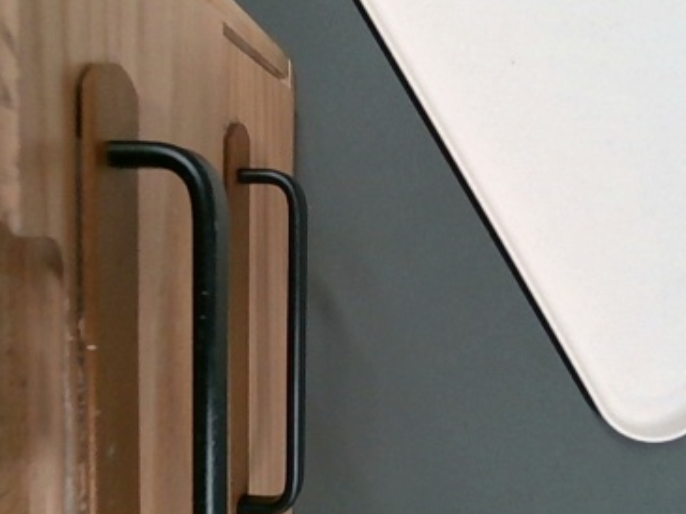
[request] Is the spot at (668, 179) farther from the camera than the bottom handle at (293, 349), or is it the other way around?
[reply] spot at (668, 179)
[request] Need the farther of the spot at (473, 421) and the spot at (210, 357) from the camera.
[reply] spot at (473, 421)
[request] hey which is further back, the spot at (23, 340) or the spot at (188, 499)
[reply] spot at (188, 499)
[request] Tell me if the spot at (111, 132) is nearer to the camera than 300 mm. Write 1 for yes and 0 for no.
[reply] 1
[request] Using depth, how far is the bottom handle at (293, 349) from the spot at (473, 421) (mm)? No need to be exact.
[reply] 169
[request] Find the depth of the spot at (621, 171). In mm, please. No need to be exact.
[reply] 437
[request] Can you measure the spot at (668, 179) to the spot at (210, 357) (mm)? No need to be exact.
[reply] 337
